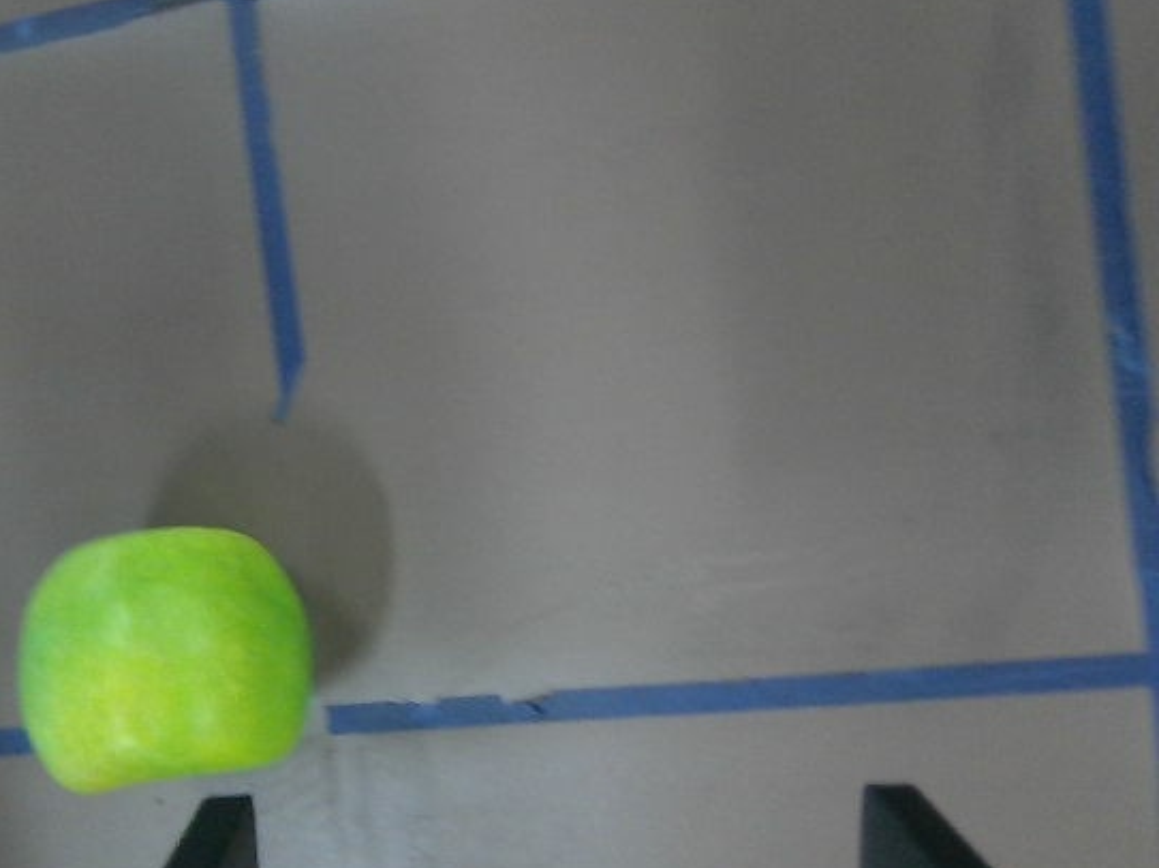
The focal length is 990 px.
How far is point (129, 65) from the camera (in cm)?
32.4
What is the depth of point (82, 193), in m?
0.331
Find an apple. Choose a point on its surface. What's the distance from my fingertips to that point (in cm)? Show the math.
Where the fingertips would meet: at (552, 811), depth ≈ 16.0 cm
Apple: at (163, 646), depth ≈ 26.5 cm
Forward = object depth - fingertip depth = 26.5 - 16.0 = 10.5 cm
Right of the fingertips ≈ -9.6 cm
Down from the fingertips ≈ -0.6 cm
Straight-line distance = √(forward² + right² + down²) = √(10.5² + (-9.6)² + (-0.6)²) = 14.2 cm
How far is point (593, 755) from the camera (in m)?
0.311
